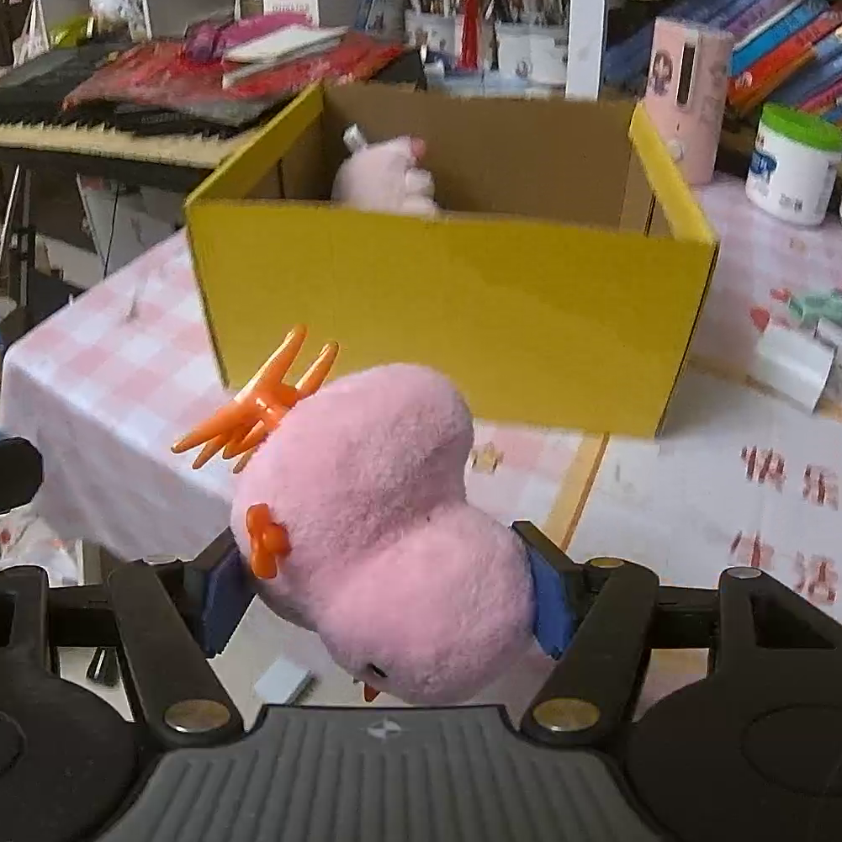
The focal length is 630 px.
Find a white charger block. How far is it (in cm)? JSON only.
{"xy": [791, 365], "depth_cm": 31.2}
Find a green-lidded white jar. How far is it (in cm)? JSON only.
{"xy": [795, 163], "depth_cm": 46.2}
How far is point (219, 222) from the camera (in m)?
0.272
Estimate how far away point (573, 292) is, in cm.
25.9
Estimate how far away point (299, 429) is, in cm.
12.0
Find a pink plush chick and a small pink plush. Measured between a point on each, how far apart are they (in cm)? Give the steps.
Pink plush chick: pixel (378, 516), depth ≈ 11.4 cm
Small pink plush: pixel (387, 172), depth ≈ 40.1 cm
Offset across the image ≈ 16.5 cm
Depth offset = 40.1 − 11.4 = 28.7 cm
Straight-line distance = √(offset across the image² + depth offset²) = √(16.5² + 28.7²) = 33.1 cm
